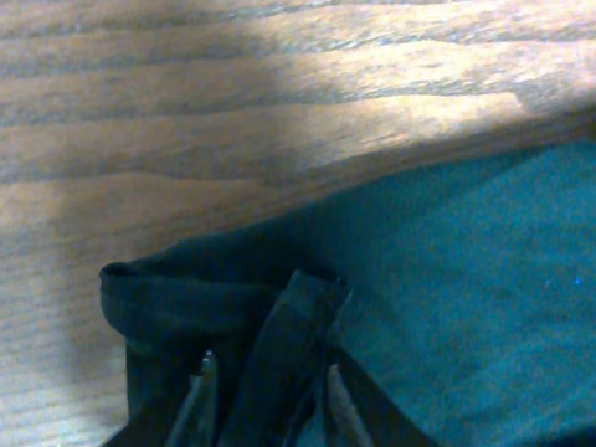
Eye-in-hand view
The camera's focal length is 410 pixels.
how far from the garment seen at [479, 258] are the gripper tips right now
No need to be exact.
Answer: 7 centimeters
